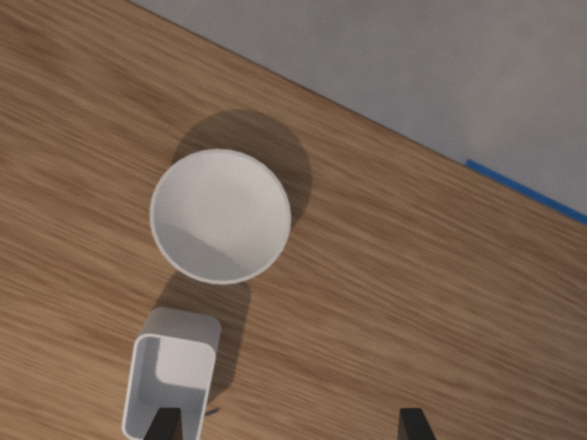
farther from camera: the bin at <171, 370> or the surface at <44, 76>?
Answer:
bin at <171, 370>
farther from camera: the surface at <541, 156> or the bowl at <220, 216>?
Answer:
surface at <541, 156>
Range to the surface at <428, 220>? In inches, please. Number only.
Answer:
19.2
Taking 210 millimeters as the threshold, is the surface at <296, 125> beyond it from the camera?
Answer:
yes
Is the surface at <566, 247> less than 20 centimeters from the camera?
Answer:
no
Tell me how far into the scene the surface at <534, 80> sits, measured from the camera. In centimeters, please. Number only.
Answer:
131.5
